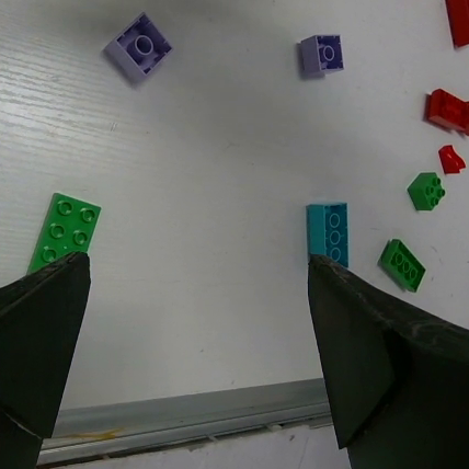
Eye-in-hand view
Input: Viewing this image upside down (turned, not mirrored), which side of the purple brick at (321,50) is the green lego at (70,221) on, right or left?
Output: right
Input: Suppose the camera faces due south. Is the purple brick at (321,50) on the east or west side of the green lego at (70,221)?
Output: west
